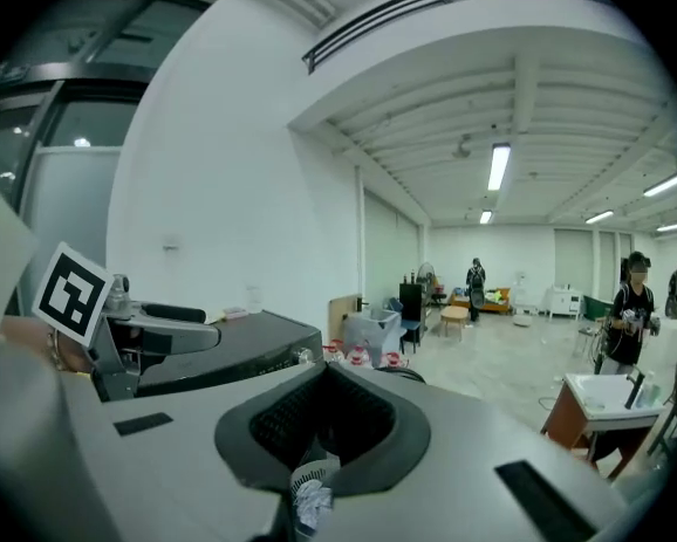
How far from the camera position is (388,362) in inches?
47.58

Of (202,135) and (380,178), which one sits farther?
(380,178)

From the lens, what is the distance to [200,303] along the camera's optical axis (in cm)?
90.5

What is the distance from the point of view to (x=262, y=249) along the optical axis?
4.099ft

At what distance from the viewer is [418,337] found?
2.702 metres

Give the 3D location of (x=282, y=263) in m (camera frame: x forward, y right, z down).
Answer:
(1.389, -0.450, -0.059)

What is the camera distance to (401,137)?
1.856 meters

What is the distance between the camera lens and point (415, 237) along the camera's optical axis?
4.967m

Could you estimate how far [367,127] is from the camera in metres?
1.723

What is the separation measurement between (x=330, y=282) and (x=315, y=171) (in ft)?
3.812

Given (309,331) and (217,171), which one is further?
(217,171)

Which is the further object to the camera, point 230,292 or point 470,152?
point 470,152

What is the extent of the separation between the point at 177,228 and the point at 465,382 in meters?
3.037

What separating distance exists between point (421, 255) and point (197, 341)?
5.702 m

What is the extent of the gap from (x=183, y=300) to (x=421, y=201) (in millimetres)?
4713

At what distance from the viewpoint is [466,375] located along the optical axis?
1767mm

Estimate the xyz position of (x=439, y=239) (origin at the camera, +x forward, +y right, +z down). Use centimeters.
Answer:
(530.6, 329.1, -104.5)

